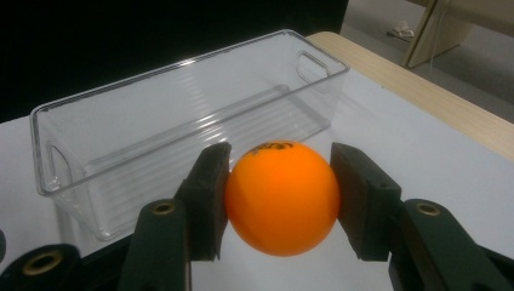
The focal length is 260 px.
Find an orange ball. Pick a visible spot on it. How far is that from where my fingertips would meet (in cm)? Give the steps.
Where the fingertips would meet: pixel (277, 160), depth ≈ 11.2 cm
Orange ball: pixel (283, 188), depth ≈ 7.3 cm
Forward = object depth - fingertip depth = 7.3 - 11.2 = -3.9 cm
Right of the fingertips ≈ -0.2 cm
Down from the fingertips ≈ 0.5 cm
Straight-line distance = √(forward² + right² + down²) = √((-3.9)² + (-0.2)² + 0.5²) = 3.9 cm
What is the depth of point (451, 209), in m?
0.230
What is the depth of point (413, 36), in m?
1.463
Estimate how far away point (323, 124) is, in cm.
29.0
